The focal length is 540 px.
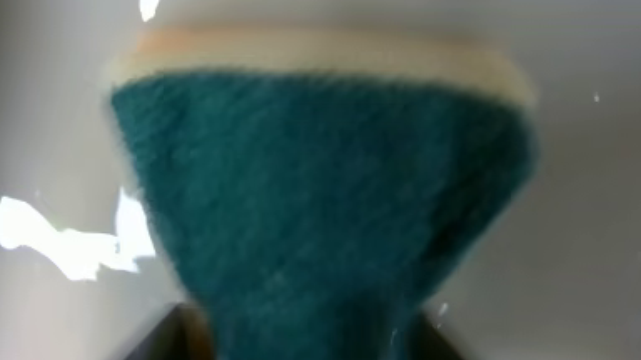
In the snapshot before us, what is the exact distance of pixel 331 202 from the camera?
0.258 feet

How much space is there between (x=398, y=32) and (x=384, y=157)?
19mm

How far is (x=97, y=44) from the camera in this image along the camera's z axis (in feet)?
0.270

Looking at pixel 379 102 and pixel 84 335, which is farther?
pixel 84 335

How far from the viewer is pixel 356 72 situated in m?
0.077

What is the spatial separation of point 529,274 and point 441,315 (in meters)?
0.017

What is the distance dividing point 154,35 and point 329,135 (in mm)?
32

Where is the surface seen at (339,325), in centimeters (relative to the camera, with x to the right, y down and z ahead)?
(0.3, 2.1, 8.1)

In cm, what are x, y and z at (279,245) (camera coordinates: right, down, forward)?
(-0.6, 0.9, 7.9)

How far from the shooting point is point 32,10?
0.263 feet

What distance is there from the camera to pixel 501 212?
9.2 centimetres

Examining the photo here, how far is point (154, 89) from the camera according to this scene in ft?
0.260

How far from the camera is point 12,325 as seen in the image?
10.1 centimetres

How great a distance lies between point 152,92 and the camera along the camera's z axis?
0.079 metres

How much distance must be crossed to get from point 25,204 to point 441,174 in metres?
0.070

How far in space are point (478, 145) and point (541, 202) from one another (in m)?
0.021

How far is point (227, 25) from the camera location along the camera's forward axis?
8.0cm

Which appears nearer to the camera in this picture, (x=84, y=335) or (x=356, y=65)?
(x=356, y=65)

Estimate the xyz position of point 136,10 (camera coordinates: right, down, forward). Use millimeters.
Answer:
(-28, -26, 81)

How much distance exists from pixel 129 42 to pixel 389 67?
0.133 ft

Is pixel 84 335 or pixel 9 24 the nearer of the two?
pixel 9 24
